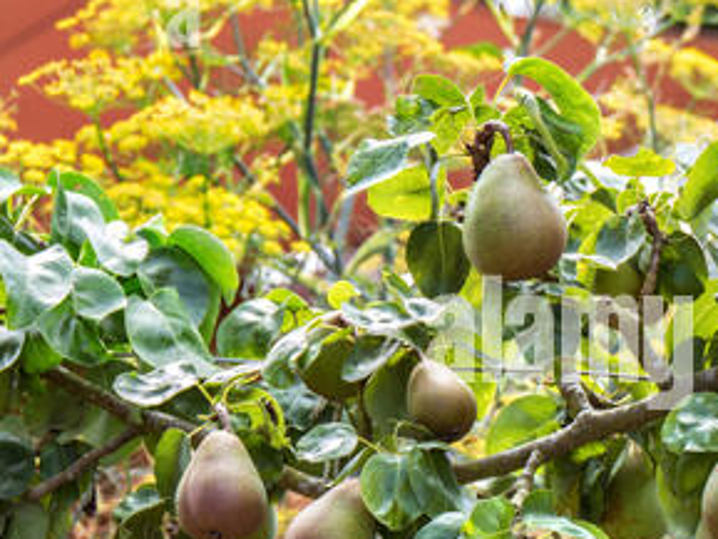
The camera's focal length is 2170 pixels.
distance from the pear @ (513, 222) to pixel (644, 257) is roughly 0.21 m
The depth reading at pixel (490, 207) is 1.46 m.
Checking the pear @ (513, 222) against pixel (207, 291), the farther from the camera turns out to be pixel (207, 291).
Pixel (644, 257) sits 1.65 m from the camera.
